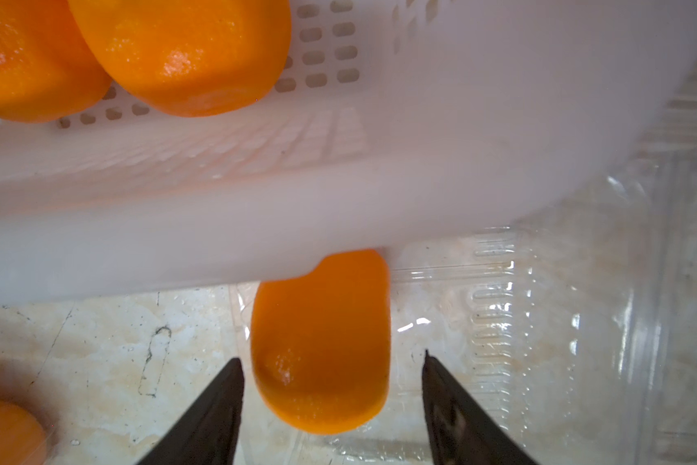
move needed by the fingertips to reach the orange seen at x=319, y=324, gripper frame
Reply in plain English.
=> I can touch the orange seen at x=319, y=324 with my fingertips by moving 0.4 cm left, 0.5 cm up and 1.8 cm forward.
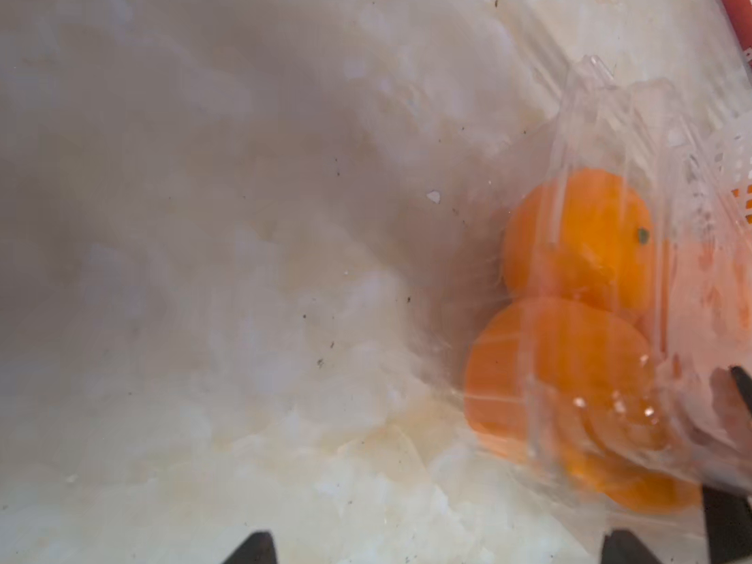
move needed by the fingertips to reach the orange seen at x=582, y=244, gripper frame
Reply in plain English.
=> I can touch the orange seen at x=582, y=244 with my fingertips by moving 5.7 cm right, 2.4 cm up and 10.8 cm forward.
